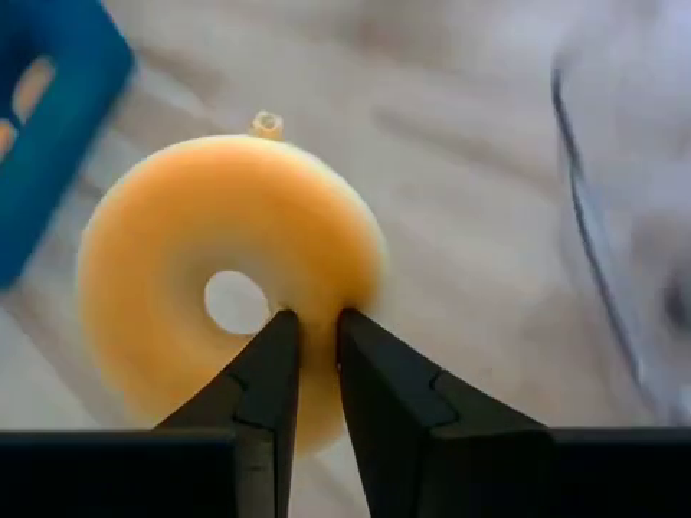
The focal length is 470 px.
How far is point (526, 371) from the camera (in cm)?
21.4
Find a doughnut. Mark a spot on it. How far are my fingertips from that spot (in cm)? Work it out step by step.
Where the fingertips would meet: pixel (329, 337), depth ≈ 10.9 cm
Doughnut: pixel (232, 202), depth ≈ 10.4 cm
Ahead = object depth - fingertip depth = 10.4 - 10.9 = -0.5 cm
Right of the fingertips ≈ -2.2 cm
Down from the fingertips ≈ -3.1 cm
Distance = √(ahead² + right² + down²) = √((-0.5)² + (-2.2)² + (-3.1)²) = 3.8 cm
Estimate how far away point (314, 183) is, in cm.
10.1
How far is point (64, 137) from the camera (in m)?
0.374
